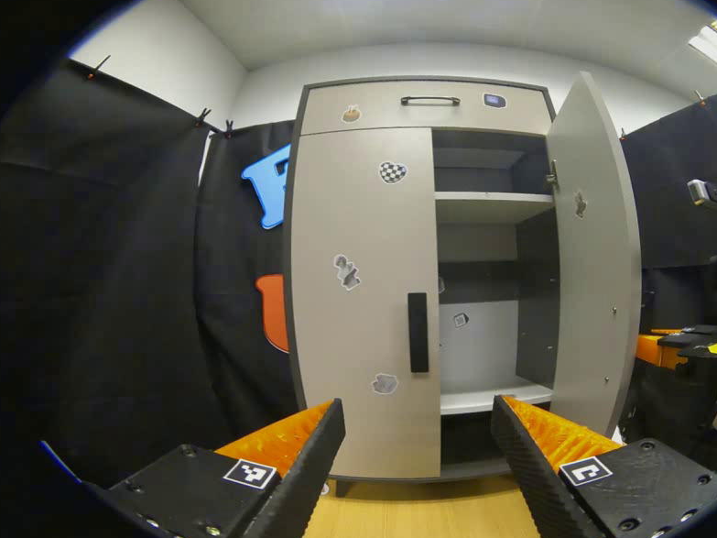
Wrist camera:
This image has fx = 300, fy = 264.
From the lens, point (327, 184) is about 50.9cm away.
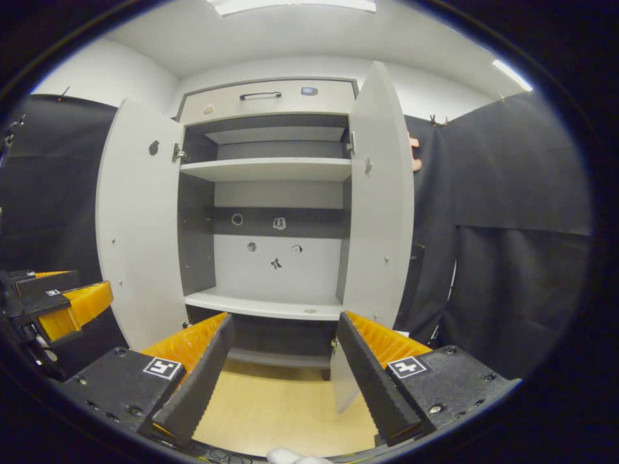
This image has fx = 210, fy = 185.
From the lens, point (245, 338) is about 69.8cm away.
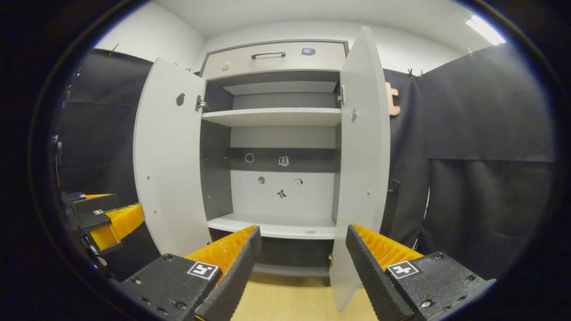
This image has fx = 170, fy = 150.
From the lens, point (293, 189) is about 82.6cm away.
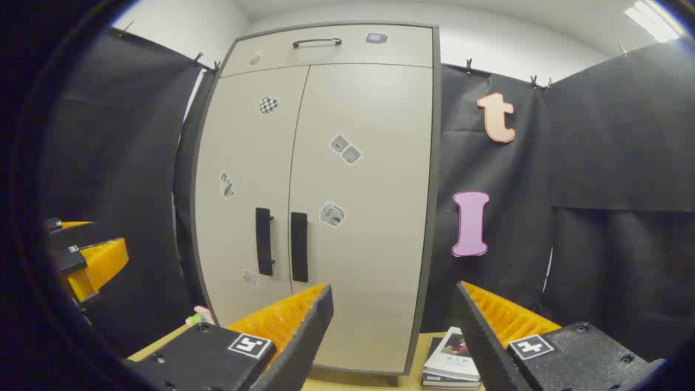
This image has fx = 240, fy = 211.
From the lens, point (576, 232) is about 65.3cm away.
